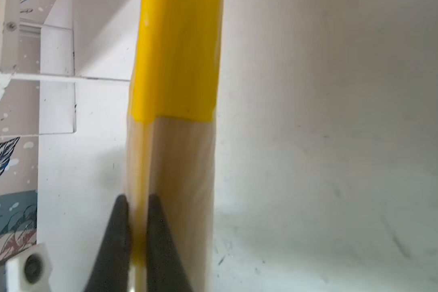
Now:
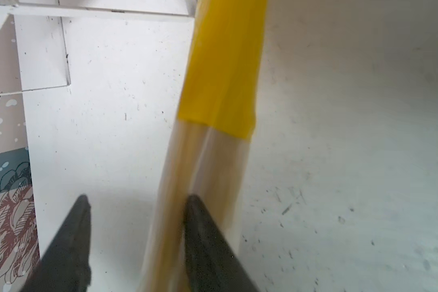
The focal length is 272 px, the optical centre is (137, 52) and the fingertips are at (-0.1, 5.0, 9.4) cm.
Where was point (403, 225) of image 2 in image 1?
[294, 276]
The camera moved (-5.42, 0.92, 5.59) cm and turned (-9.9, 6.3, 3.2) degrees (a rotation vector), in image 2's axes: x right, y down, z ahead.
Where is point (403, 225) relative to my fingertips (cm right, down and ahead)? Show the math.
In image 1: (294, 276)
Lens distortion: small
With the camera's turn undone = (294, 276) rotated by (9.9, -6.3, -3.2) degrees = (251, 191)
Disparity in x = 251 - 403 = -152 px
Pixels from centre = 251 - 137 = 114 px
Depth = (focal length * move right - pixels from centre * move ahead) / disparity = (272 * (-5.42) - 114 * 5.59) / (-152) = (-1474.24 - 637.26) / (-152) = -2111.5 / (-152) = 13.9 cm
Right of the camera ≈ 13.6 cm
Down from the camera ≈ 8.3 cm
Offset = (right, down, depth) - fingertips = (13.6, 8.3, 13.9) - (-0.1, 5.0, 9.4) = (13.7, 3.3, 4.5) cm
Is that point where the fingertips would close? no
